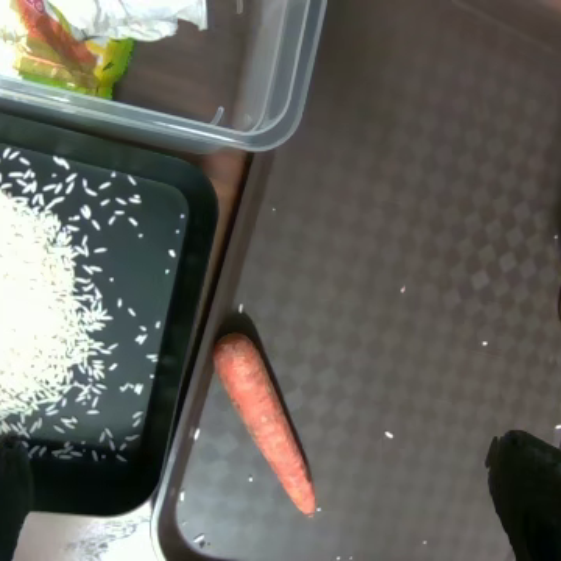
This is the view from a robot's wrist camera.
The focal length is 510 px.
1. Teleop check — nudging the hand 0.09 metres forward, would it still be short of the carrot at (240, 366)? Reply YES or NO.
YES
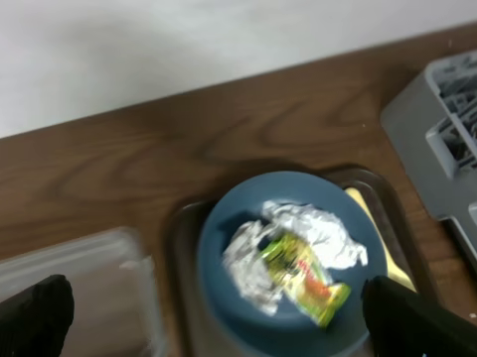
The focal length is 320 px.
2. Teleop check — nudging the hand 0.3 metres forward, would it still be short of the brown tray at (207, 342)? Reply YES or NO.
NO
